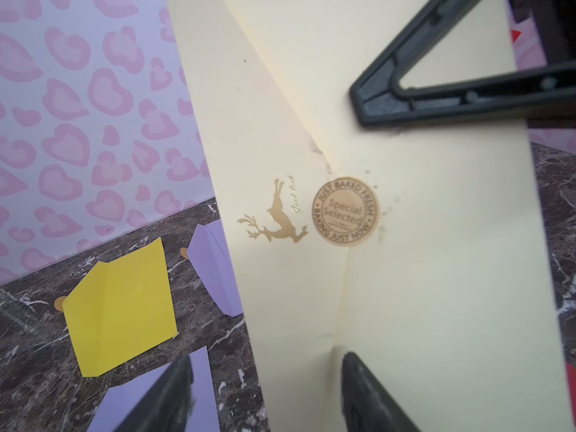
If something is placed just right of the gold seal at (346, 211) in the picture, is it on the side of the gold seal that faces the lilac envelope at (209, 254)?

No.

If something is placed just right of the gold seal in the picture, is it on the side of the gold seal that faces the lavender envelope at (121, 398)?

No.

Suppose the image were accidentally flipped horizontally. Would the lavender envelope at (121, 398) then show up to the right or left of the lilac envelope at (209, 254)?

Right.

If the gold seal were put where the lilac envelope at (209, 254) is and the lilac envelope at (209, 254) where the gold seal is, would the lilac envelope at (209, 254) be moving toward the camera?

Yes.

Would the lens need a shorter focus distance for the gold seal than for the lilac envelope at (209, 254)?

Yes.

